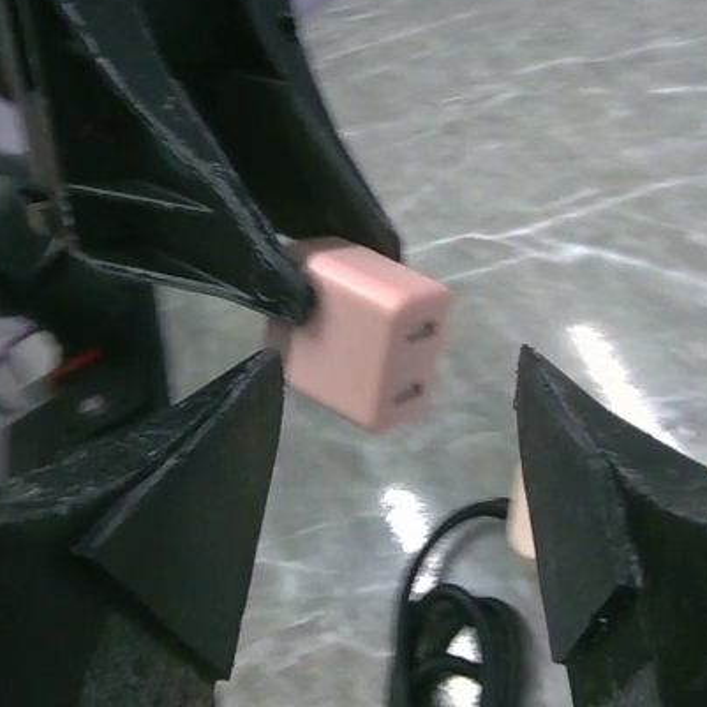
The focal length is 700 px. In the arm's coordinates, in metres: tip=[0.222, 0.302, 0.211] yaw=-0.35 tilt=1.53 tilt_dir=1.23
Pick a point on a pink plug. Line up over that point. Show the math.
Pink plug: pixel (362, 358)
Going straight down, the gripper lands at: (576, 587)
Error right in the picture ≈ -0.016 m
Error up in the picture ≈ 0.014 m
Picture right, in the arm's axes = (cos(yaw), sin(yaw)) = (cos(-0.35), sin(-0.35)) = (0.939, -0.343)
Picture up, in the arm's axes = (-sin(yaw), cos(yaw)) = (0.343, 0.939)
Move = error right × picture right + error up × picture up = -0.016 × (0.939, -0.343) + 0.014 × (0.343, 0.939) = (-0.010, 0.019) m
Goal = tip + move = (0.222, 0.302) + (-0.010, 0.019) = (0.212, 0.321) m
Distance to move = √((-0.010)² + 0.019²) = 0.021 m
Already lined up (within 0.02 m)? 0.021 ≥ 0.02, so no
